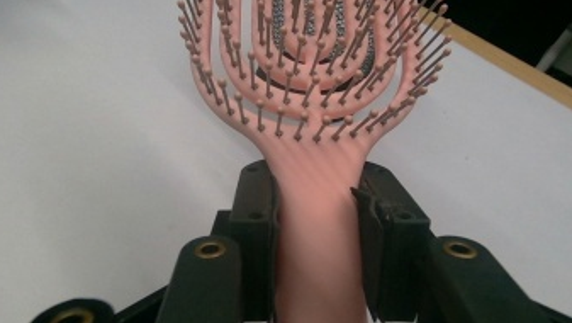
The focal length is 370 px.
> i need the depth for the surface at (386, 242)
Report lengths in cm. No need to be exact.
Its depth is about 7 centimetres.
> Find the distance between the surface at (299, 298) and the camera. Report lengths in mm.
Close to 86 millimetres.
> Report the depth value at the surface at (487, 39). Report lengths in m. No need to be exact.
Estimated at 1.56 metres.
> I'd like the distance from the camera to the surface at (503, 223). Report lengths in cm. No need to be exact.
Close to 23 centimetres.
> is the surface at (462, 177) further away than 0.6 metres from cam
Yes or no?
No
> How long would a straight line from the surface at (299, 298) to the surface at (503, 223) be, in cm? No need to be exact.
Approximately 20 centimetres.
